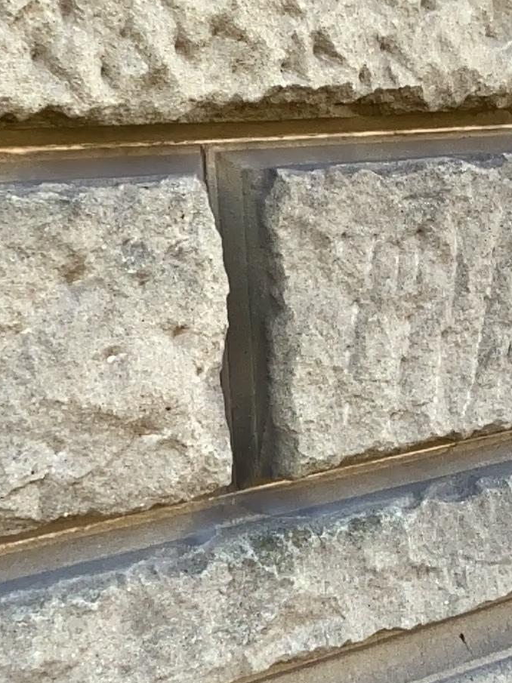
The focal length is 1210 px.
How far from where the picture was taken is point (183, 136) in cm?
164

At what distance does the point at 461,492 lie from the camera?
1868 mm

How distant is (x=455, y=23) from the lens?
69.8 inches

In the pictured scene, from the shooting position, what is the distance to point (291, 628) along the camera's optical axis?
5.55 feet

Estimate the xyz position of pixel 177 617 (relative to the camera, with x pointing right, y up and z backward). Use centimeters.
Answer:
(-10, -36, -158)

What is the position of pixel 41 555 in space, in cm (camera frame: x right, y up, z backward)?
(-28, -28, -154)

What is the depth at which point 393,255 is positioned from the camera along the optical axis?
1.73 m

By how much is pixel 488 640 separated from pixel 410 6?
3.32 ft

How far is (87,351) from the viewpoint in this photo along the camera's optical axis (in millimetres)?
1472

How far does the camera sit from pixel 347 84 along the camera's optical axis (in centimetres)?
168

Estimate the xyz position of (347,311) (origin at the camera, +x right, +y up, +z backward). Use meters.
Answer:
(0.13, 0.04, -1.70)

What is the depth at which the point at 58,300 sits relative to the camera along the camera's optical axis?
1.45 metres

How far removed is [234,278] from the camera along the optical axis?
161cm
